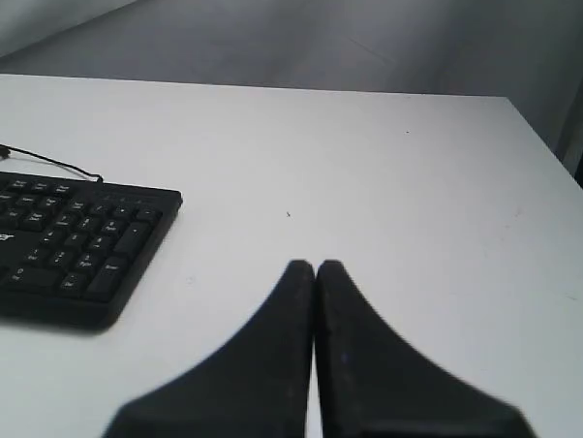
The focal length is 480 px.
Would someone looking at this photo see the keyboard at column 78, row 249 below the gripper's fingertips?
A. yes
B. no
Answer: B.
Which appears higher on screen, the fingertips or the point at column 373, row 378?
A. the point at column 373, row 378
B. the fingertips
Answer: B.
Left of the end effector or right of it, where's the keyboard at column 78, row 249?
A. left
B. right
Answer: A.
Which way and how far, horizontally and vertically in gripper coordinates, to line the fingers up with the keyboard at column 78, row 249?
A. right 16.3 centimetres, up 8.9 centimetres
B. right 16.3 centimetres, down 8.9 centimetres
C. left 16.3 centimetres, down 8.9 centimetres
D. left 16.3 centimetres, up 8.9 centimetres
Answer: C.
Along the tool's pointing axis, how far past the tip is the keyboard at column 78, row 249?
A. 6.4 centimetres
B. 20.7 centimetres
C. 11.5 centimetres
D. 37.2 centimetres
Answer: B.
